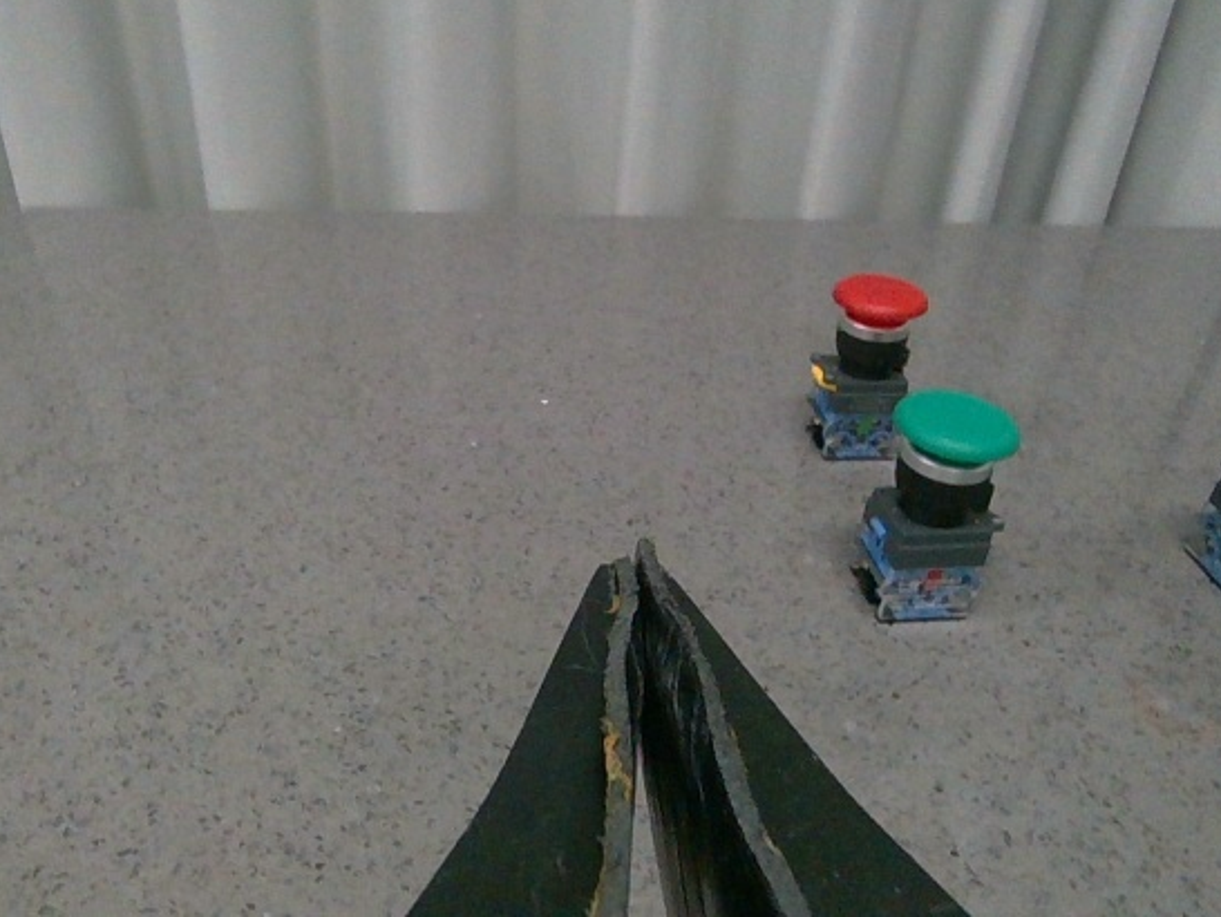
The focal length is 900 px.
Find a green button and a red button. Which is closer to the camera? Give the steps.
Green button: at (953, 426), depth ~ 27.7 cm
Red button: at (875, 300), depth ~ 36.2 cm
Comparison: 27.7 < 36.2
Closer to the camera: green button
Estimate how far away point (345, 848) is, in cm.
23.0
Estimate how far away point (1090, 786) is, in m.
0.250
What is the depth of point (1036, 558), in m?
0.339
